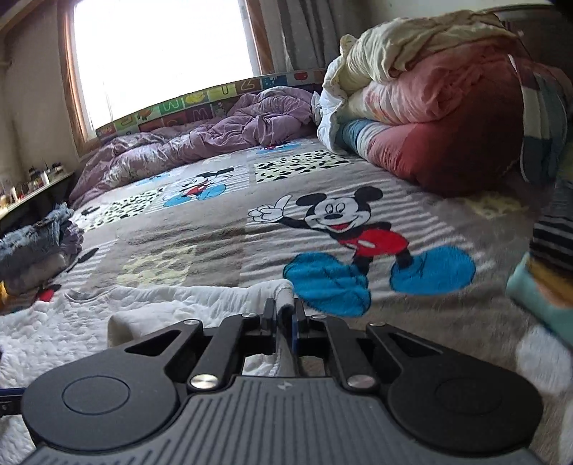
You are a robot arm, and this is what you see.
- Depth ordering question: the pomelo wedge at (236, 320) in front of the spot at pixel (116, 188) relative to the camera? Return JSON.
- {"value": null}
- Find any rolled bedding. Give the pixel, then the depth in inches. Return JSON.
- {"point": [438, 114], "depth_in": 15.2}
- Find the distance between the spot at pixel (429, 137) and the camera. In inches, please. Return JSON.
- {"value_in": 16.2}
- Camera distance of the crumpled duvet at (201, 140)? In inches, please. Return JSON.
- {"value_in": 51.0}
